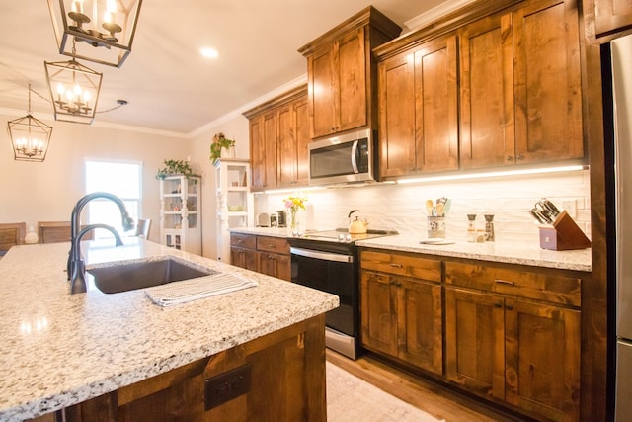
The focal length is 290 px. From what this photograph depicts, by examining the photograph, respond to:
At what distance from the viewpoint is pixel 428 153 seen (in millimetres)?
2246

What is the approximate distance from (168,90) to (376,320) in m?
3.80

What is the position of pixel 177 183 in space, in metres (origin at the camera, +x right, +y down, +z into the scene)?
(-2.73, -0.54, 5.79)

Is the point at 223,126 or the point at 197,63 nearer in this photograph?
the point at 197,63

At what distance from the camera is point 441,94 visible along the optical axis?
216cm

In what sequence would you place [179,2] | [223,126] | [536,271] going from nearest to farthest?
[536,271] < [179,2] < [223,126]

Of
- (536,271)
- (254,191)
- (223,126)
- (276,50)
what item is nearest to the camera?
(536,271)

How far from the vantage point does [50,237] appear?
4.07 meters

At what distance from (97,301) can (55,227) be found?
4.43 meters

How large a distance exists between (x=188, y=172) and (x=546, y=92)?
5.37m

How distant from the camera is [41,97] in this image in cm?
385

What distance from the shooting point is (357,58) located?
8.40 feet

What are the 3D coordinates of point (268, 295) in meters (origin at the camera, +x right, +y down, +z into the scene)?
(-0.15, 0.27, 0.93)

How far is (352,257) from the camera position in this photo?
232cm

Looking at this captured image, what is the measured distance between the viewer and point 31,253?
6.05 feet

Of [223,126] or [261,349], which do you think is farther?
[223,126]

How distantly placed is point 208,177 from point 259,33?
3409 mm

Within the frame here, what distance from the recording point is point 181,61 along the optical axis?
123 inches

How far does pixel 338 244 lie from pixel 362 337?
0.76 metres

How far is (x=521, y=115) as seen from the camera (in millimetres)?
1821

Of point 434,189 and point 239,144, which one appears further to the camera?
point 239,144

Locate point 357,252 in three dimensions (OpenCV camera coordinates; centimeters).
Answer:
(33, 33, 235)

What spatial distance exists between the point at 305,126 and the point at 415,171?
152 cm
